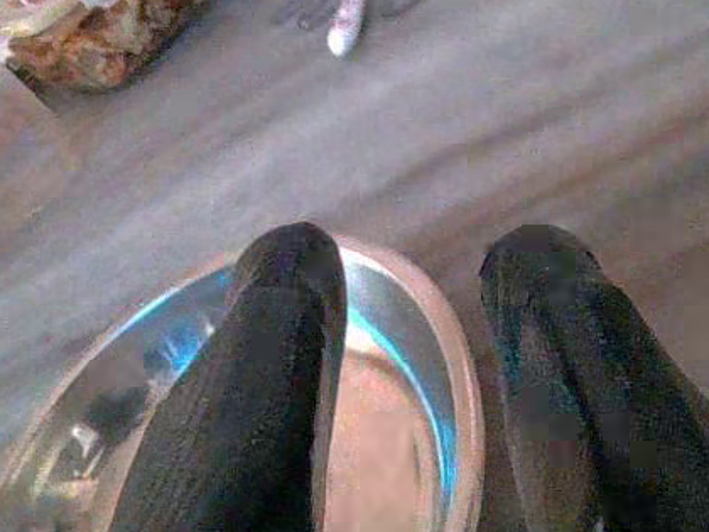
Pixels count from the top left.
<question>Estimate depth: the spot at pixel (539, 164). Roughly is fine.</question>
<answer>The estimated depth of the spot at pixel (539, 164) from the camera is 205 mm.</answer>
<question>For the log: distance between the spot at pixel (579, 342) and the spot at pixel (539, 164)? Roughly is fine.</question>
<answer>From the spot at pixel (579, 342) to the spot at pixel (539, 164) it is 143 mm.</answer>
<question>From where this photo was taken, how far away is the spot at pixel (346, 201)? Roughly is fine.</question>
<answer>Relative to the camera, the spot at pixel (346, 201) sits at a depth of 241 mm.</answer>
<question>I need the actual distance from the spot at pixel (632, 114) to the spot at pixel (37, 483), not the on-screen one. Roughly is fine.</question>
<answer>A string stretched from the spot at pixel (632, 114) to the spot at pixel (37, 483) would measure 202 mm.</answer>
